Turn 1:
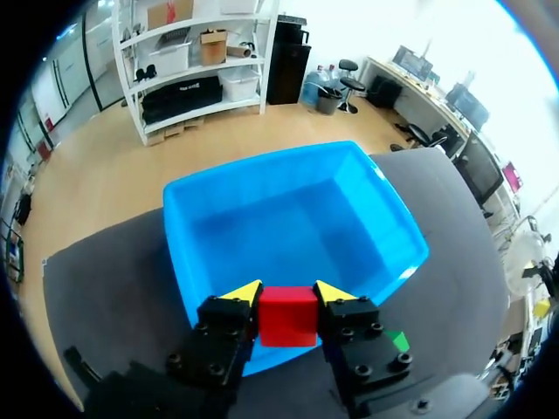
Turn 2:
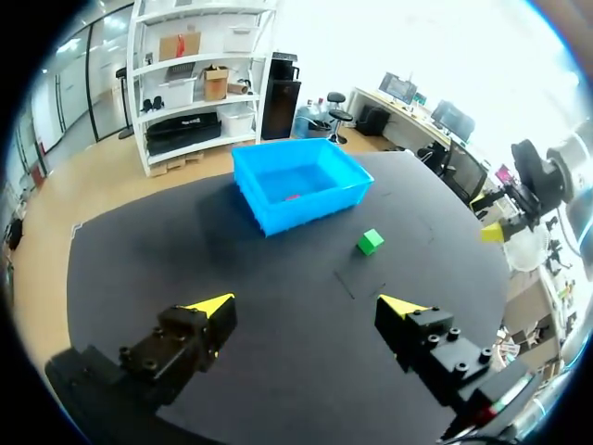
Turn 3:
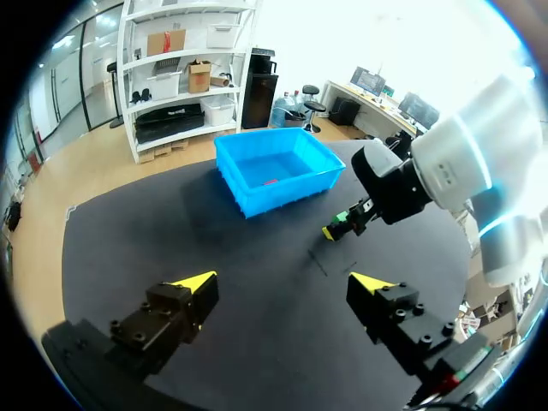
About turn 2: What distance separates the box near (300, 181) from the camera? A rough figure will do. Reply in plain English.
I'd say 41 cm.
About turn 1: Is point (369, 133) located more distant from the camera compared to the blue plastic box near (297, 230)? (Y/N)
Y
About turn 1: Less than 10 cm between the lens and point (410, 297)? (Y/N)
N
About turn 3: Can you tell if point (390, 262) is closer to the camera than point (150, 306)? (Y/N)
N
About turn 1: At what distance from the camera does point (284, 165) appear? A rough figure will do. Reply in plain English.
Estimated at 19 cm.
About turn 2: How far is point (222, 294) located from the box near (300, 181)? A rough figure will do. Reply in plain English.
Estimated: 28 cm.
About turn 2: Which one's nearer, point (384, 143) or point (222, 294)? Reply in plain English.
Point (222, 294) is the nearer one.
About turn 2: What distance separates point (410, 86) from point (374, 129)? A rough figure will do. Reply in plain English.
About 93 cm apart.
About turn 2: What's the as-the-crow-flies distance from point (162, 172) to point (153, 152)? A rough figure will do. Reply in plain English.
I get 21 cm.
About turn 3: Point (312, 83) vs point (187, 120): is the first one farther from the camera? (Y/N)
Y
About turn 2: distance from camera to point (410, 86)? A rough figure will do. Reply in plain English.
The camera is 190 cm from point (410, 86).
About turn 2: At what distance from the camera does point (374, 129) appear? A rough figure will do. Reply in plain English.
Around 262 cm.
